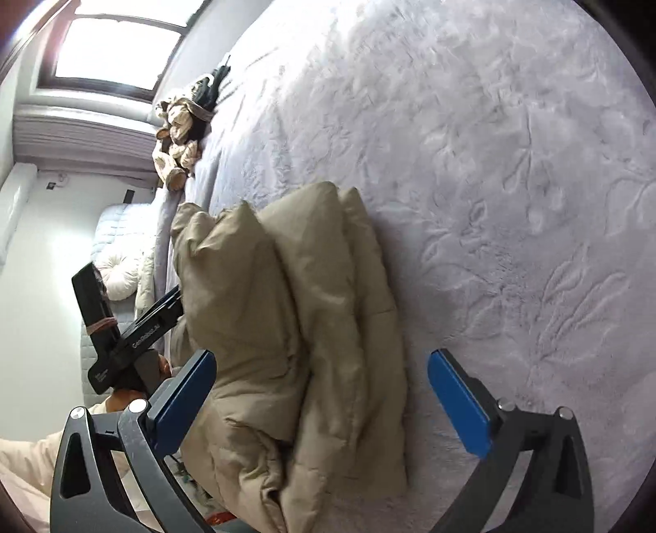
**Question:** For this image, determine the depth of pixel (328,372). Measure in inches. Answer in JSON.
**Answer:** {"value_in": 5.6}

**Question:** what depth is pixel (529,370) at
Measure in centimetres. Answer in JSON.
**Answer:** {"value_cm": 10.0}

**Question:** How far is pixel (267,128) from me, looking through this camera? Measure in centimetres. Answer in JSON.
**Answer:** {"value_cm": 36.0}

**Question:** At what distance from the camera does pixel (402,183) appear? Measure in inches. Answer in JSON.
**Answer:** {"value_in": 7.0}

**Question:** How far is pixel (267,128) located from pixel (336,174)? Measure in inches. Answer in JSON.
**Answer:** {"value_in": 8.7}

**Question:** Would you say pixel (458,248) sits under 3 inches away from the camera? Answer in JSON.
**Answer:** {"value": false}

